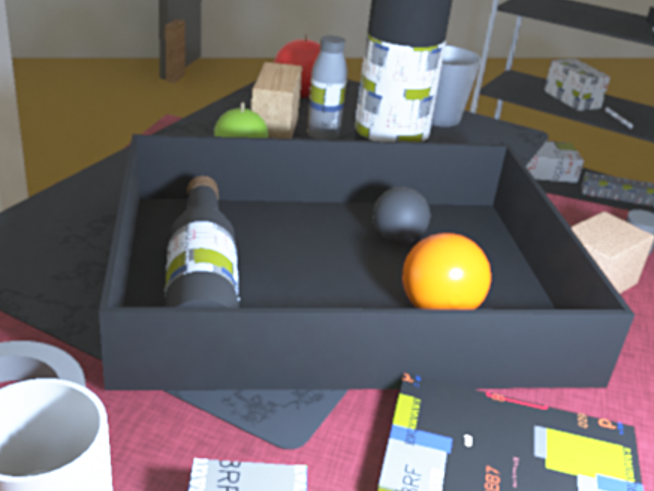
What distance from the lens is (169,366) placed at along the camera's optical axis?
58.9cm

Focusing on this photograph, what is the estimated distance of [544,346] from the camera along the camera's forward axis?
624mm

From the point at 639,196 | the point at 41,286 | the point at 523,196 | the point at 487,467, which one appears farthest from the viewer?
the point at 639,196

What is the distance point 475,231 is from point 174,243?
0.332 metres

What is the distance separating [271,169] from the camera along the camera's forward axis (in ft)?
2.762

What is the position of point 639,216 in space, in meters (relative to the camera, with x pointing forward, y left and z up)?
(0.847, -0.324, 0.030)

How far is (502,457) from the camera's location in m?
0.556

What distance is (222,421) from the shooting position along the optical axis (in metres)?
0.583

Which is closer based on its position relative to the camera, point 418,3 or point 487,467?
point 487,467

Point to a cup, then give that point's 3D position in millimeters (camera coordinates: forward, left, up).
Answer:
(454, 84), at (1048, -165, 209)

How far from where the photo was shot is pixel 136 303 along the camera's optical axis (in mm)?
685

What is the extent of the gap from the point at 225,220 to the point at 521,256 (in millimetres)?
305

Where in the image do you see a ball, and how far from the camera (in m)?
(401, 214), 0.776 m

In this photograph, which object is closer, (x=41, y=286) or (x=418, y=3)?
(x=41, y=286)

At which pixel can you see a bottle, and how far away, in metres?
[407,24], 0.852 metres

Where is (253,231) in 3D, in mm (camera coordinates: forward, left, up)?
(805, 75, 14)

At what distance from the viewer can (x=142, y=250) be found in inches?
29.75

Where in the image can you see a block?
(277, 98)

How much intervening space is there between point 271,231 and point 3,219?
27.0 cm

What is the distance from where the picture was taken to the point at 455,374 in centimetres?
62.9

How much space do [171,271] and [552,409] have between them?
31.7 cm
